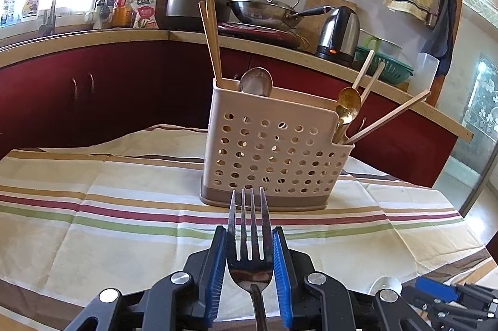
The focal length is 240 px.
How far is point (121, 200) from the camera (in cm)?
25.9
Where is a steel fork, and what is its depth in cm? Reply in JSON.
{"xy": [251, 273], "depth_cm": 10.6}
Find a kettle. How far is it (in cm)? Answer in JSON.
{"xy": [339, 34], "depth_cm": 66.4}
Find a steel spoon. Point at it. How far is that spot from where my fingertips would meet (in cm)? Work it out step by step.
Where the fingertips would meet: pixel (249, 237), depth ≈ 13.1 cm
Steel spoon: pixel (256, 81), depth ≈ 25.3 cm
Forward = object depth - fingertip depth = 25.3 - 13.1 = 12.2 cm
Right of the fingertips ≈ 0.8 cm
Down from the fingertips ≈ -14.1 cm
Total distance = √(forward² + right² + down²) = √(12.2² + 0.8² + (-14.1)²) = 18.7 cm
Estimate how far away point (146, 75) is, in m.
0.739
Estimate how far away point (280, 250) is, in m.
0.096
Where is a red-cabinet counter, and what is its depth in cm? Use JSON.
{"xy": [96, 82], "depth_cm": 55.0}
